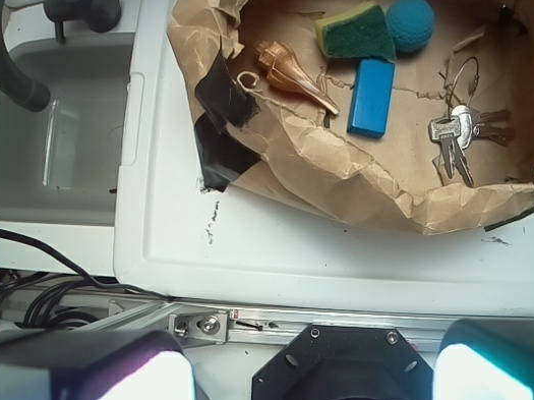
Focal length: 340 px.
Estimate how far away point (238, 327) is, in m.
0.276
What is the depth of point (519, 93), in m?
0.271
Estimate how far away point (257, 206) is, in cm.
27.8
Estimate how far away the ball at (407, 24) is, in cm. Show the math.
True size ~ 3.8 cm
Opposite edges: (388, 29), (434, 18)
Size in pixels = sqrt((434 - 388)**2 + (29 - 18)**2) = 47 px
Depth = focal length * true size / size in pixels = 340 * 3.8 / 47 = 27.5 cm
